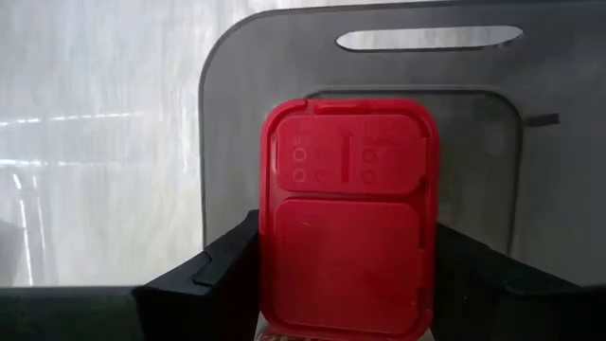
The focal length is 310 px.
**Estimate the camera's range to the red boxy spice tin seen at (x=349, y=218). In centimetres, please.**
approx. 8.0 centimetres

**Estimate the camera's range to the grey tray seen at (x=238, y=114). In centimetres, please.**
approx. 17.6 centimetres

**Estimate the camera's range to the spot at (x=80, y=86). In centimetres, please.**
approx. 19.0 centimetres

